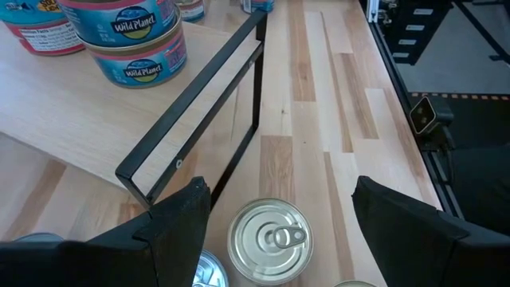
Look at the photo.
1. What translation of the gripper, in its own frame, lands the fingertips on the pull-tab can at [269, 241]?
0.1 inches right, 4.9 inches down and 4.5 inches forward
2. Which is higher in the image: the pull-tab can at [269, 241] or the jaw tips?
the jaw tips
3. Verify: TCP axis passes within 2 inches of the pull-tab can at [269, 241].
no
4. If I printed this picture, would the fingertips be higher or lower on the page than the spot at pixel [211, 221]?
higher
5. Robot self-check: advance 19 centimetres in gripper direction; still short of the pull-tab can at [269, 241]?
no
